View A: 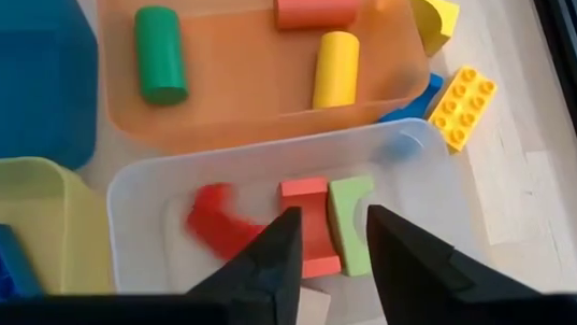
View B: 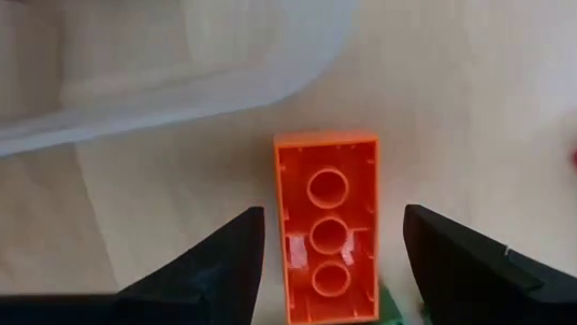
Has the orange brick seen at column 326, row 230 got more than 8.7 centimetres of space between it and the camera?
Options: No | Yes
Yes
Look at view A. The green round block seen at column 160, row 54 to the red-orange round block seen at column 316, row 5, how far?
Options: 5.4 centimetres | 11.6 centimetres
11.6 centimetres
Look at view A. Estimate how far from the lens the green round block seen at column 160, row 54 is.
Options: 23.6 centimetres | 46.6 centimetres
23.6 centimetres
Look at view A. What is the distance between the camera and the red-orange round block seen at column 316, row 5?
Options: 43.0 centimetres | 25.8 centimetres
25.8 centimetres
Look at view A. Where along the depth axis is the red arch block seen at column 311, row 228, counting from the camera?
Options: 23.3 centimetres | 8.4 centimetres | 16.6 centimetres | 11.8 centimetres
23.3 centimetres
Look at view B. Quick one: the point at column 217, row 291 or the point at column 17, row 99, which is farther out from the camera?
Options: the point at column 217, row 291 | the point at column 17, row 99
the point at column 17, row 99
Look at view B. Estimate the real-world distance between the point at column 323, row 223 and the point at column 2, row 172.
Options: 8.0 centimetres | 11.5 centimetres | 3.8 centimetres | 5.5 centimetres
11.5 centimetres
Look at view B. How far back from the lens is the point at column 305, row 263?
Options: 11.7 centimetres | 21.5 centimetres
11.7 centimetres
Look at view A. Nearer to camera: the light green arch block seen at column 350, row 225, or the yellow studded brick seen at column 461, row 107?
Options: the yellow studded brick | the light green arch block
the light green arch block
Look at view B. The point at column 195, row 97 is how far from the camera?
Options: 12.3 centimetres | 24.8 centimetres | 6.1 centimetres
12.3 centimetres
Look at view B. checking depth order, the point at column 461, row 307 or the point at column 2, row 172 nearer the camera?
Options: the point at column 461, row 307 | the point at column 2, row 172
the point at column 461, row 307
